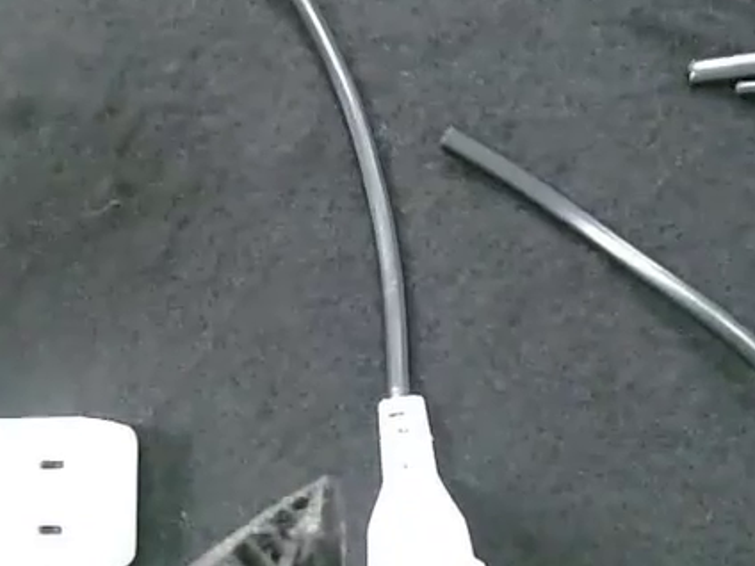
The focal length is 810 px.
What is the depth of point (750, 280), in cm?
16.5
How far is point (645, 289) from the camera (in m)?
0.166
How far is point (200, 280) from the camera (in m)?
0.171
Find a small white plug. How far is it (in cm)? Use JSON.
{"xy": [417, 545], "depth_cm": 14.6}
